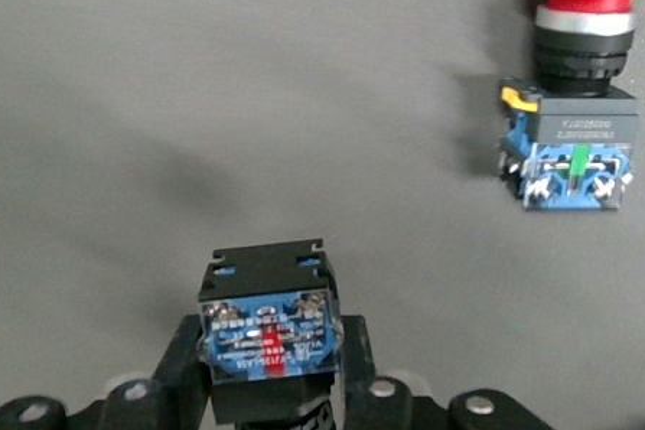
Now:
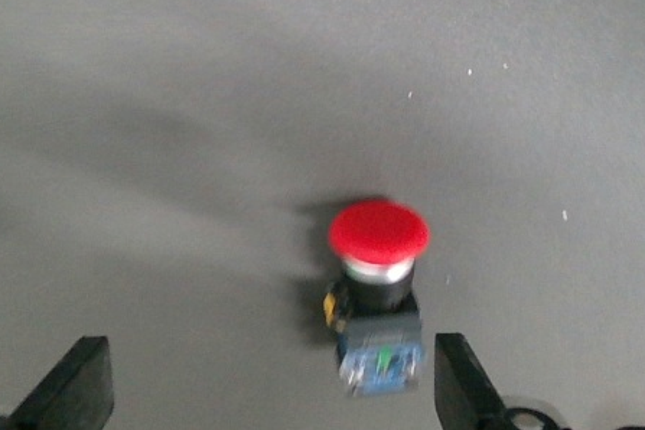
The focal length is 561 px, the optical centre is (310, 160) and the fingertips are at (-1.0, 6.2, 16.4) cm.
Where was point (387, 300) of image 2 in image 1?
[596, 72]
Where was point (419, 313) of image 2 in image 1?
[633, 104]
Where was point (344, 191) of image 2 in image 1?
out of view
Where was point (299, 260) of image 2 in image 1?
[470, 47]
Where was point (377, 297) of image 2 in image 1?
[581, 68]
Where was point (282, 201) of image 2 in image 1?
out of view
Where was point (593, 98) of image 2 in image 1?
out of view
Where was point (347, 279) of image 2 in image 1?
[537, 51]
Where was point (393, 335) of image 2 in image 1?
[598, 127]
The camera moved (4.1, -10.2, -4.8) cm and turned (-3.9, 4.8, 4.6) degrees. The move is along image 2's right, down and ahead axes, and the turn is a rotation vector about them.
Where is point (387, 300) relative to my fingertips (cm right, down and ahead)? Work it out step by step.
Match in image 1: (596, 72)
Lens distortion: small
With the camera's turn undone = (596, 72) rotated by (3.9, -4.8, -4.6) degrees = (533, 16)
Shift in y = 16 - 300 = -284 px
Pixels from centre = 16 - 160 = -144 px
Depth = (focal length · move down - pixels from centre · move ahead) / shift = (561 · (-10.2) - (-144) · (-4.8)) / (-284) = (-5722.2 - 691.2) / (-284) = -6413.4 / (-284) = 22.6 cm
Right of the camera = (x - centre x) · depth / focal length = (387 - 310) · 22.6 / 561 = 3.1 cm
Down from the camera = (y - centre y) · depth / focal length = (300 - 160) · 22.6 / 561 = 5.6 cm
Offset = (right, down, depth) - fingertips = (3.1, 5.6, 22.6) - (-1.0, 6.2, 16.4) = (4.1, -0.6, 6.2) cm
Between the fingers? no
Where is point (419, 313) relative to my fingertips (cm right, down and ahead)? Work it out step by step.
Match in image 1: (633, 104)
Lens distortion: small
With the camera's turn undone = (633, 104) rotated by (3.9, -4.8, -4.6) degrees = (569, 45)
Shift in y = 45 - 313 = -268 px
Pixels from centre = 45 - 160 = -115 px
Depth = (focal length · move down - pixels from centre · move ahead) / shift = (561 · (-10.2) - (-115) · (-4.8)) / (-268) = (-5722.2 - 552) / (-268) = -6274.2 / (-268) = 23.4 cm
Right of the camera = (x - centre x) · depth / focal length = (419 - 310) · 23.4 / 561 = 4.5 cm
Down from the camera = (y - centre y) · depth / focal length = (313 - 160) · 23.4 / 561 = 6.4 cm
Offset = (right, down, depth) - fingertips = (4.5, 6.4, 23.4) - (-1.0, 6.2, 16.4) = (5.5, 0.2, 7.0) cm
Between the fingers? no
